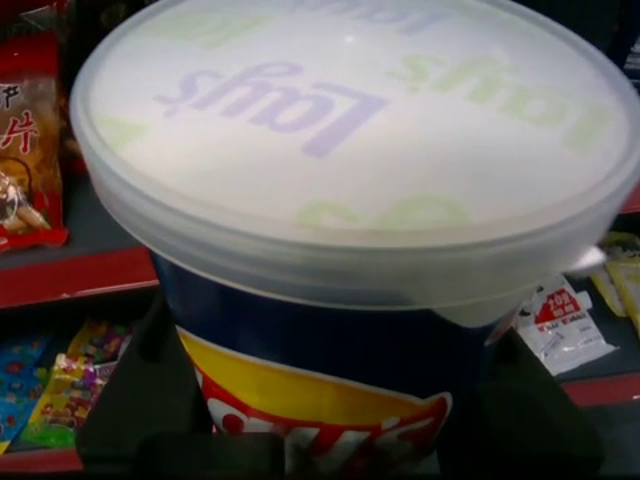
### distance camera point (x=40, y=99)
[inches] Just the number.
18.3

### distance camera point (x=72, y=152)
[inches] Just the number.
19.9

### distance camera point (x=54, y=55)
[inches] Just the number.
19.2

### distance camera point (x=55, y=398)
[inches] Just the number.
28.4

### distance camera point (x=615, y=332)
[inches] Just the number.
29.8

